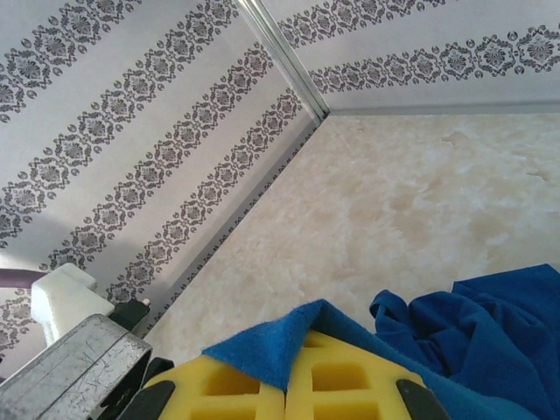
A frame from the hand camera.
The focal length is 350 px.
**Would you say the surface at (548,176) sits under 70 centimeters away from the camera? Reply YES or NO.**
YES

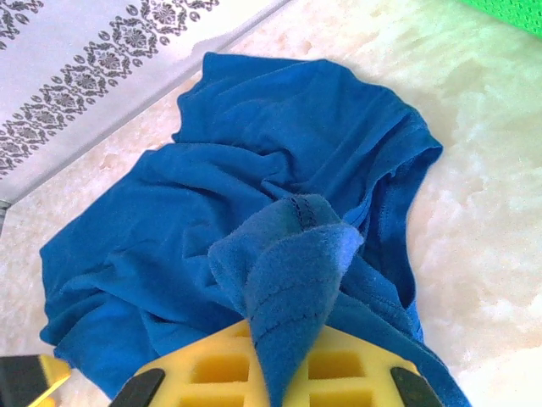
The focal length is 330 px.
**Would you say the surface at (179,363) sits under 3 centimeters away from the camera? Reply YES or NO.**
NO

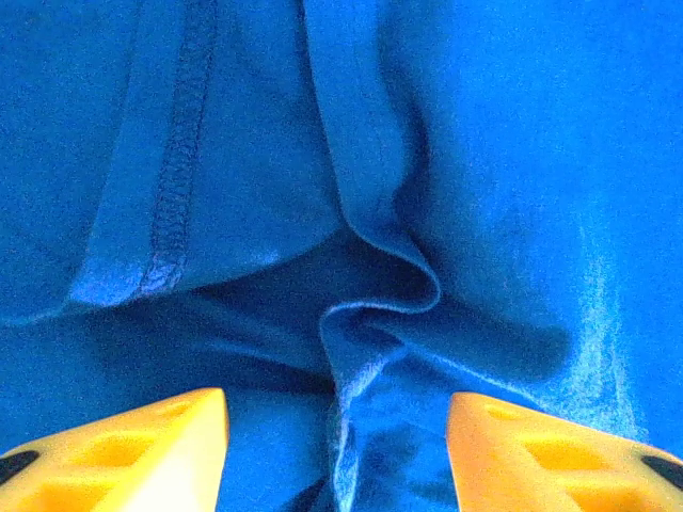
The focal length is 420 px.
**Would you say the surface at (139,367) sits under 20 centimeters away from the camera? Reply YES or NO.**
YES

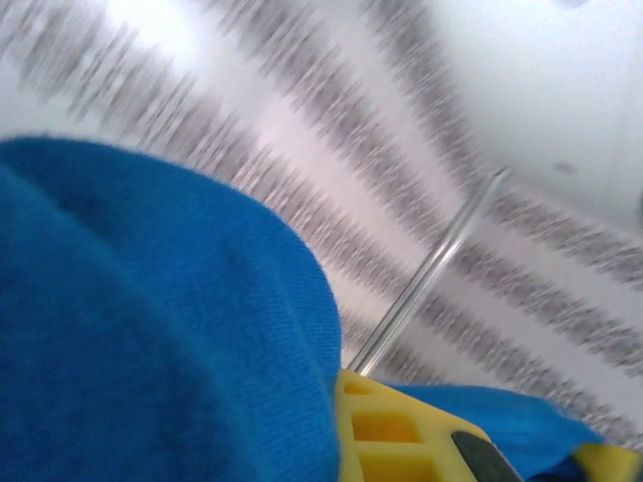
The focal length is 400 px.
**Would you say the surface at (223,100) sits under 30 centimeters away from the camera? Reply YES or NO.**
NO

